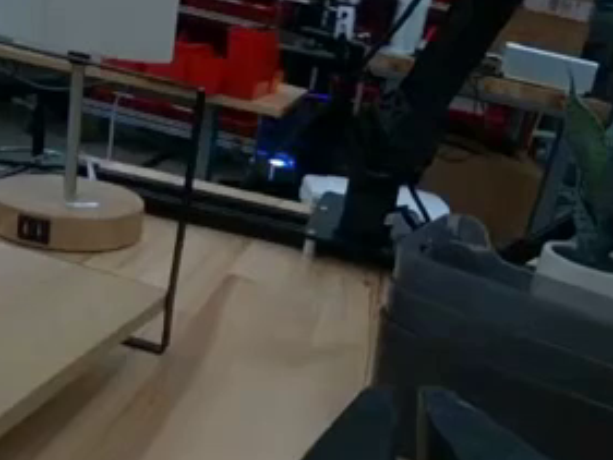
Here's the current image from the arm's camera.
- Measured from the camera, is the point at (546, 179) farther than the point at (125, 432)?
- Yes
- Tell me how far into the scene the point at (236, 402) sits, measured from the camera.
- Around 45.2 cm
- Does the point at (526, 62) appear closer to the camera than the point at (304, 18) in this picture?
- Yes
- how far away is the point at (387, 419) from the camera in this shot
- Around 8.8 cm
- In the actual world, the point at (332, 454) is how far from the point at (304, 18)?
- Around 357.7 cm
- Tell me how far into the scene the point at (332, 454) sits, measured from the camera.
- Around 7.7 cm
